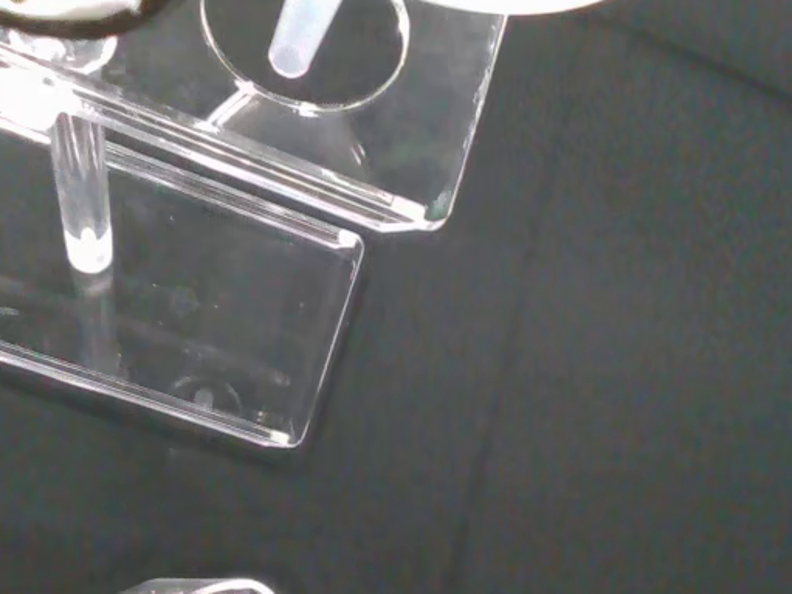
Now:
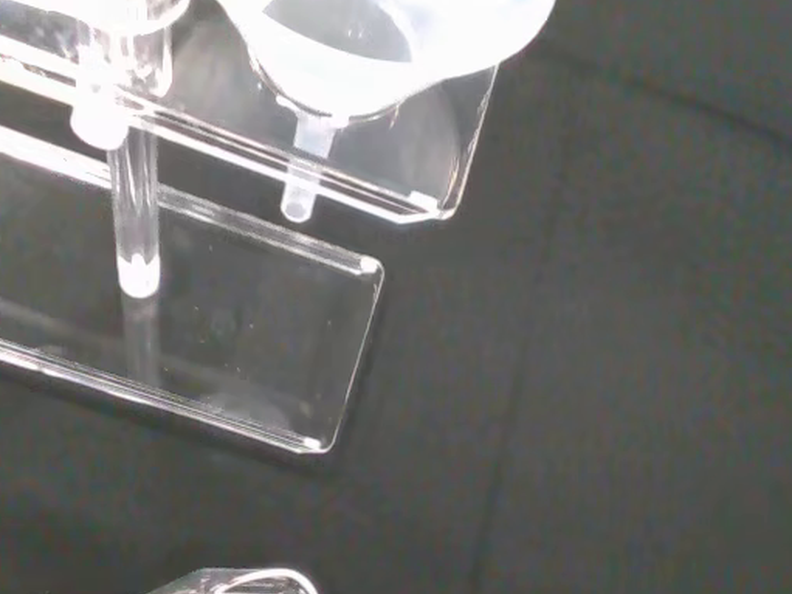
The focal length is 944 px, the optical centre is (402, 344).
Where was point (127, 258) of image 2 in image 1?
[75, 233]
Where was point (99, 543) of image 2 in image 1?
[43, 547]
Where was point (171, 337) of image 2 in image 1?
[125, 316]
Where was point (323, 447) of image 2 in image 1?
[291, 441]
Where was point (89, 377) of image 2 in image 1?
[32, 362]
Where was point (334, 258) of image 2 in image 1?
[308, 230]
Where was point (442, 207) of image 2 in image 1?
[431, 217]
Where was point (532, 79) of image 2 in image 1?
[531, 31]
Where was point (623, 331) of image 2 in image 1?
[620, 314]
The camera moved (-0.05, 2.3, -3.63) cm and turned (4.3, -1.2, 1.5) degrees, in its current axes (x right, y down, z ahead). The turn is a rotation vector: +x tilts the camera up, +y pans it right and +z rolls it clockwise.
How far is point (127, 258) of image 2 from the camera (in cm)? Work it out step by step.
Match in image 1: (75, 233)
Lens distortion: small
Corrected for the turn = (75, 233) rotated by (-4.3, 1.2, -1.5) degrees = (97, 313)
Disparity in y = 313 - 258 = 55 px
Pixels from centre = 313 - 344 = -31 px
Depth = (focal length × move down - pixels from centre × move ahead) / disparity = (944 × 2.3 - (-31) × (-3.63)) / 55 = (2171.2 - 112.53) / 55 = 2058.67 / 55 = 37.4 cm
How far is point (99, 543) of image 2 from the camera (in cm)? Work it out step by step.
Match in image 1: (43, 547)
Lens distortion: small
Corrected for the turn = (43, 547) rotated by (-4.3, 1.2, -1.5) degrees = (65, 630)
Disparity in y = 630 - 543 = 87 px
Pixels from centre = 630 - 344 = 286 px
Depth = (focal length × move down - pixels from centre × move ahead) / disparity = (944 × 2.3 - 286 × (-3.63)) / 87 = (2171.2 - (-1038.18)) / 87 = 3209.38 / 87 = 36.9 cm
